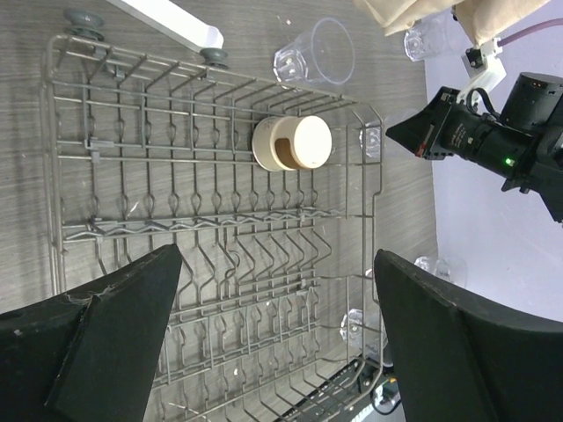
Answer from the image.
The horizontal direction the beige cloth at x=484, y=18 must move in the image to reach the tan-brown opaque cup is left.
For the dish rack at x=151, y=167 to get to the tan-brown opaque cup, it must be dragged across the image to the right.
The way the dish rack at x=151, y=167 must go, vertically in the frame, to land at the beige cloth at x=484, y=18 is up.
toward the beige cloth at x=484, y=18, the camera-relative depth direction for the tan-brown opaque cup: closer
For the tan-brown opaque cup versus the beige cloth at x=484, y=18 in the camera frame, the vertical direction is down.
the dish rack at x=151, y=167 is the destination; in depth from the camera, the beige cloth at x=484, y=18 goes farther
